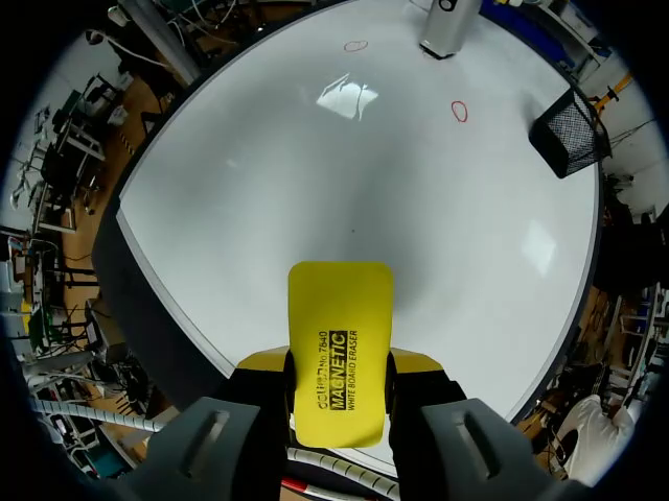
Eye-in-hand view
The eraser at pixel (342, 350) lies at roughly 9.0cm from the camera.
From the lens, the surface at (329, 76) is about 18.6cm away.
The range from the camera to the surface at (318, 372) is 8.8cm.
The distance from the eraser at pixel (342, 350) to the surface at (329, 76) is 25.9cm.
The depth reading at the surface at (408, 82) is 18.0cm.
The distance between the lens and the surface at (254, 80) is 19.2cm.
